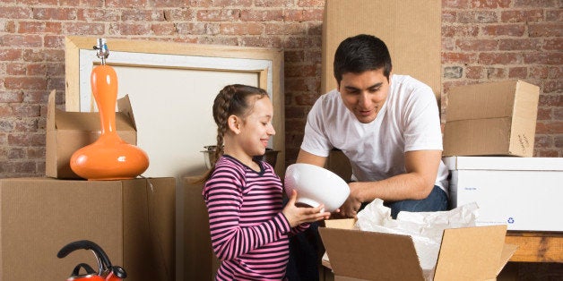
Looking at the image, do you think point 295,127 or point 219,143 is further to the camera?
point 295,127

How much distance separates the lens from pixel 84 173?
1.80 m

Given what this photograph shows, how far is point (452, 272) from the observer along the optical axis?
3.65ft

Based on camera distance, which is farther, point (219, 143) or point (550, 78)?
point (550, 78)

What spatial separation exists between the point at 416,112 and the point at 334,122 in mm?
299

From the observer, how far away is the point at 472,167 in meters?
1.90

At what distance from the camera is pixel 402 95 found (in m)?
1.96

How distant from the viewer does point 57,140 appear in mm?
1894

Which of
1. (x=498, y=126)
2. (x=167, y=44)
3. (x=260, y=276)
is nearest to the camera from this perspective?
(x=260, y=276)

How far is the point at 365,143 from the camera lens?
2.00 meters

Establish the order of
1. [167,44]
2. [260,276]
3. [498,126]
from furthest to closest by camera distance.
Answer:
[167,44], [498,126], [260,276]

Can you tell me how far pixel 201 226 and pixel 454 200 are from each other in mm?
945

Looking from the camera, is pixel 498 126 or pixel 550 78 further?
pixel 550 78

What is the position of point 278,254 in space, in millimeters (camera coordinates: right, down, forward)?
(-9, 313, 1612)

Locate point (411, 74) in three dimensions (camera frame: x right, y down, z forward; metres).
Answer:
(0.51, -0.26, 2.33)

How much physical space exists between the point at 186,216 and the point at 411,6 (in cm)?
124

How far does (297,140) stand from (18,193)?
1.31 m

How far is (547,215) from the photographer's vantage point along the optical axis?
1881 mm

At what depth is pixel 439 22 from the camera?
2346mm

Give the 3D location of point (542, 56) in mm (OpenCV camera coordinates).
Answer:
(1191, -382, 2688)

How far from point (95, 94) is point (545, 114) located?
197 cm

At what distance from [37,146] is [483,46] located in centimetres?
207

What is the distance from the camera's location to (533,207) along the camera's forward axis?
1.88 m
